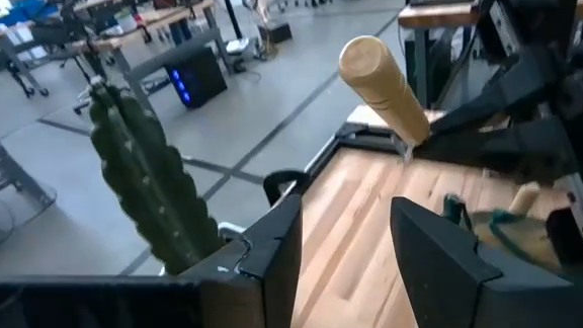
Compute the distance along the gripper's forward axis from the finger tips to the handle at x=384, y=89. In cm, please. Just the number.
2.2
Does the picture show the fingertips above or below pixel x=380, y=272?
above
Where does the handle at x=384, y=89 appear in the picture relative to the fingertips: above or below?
above
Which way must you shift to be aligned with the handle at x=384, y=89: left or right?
right
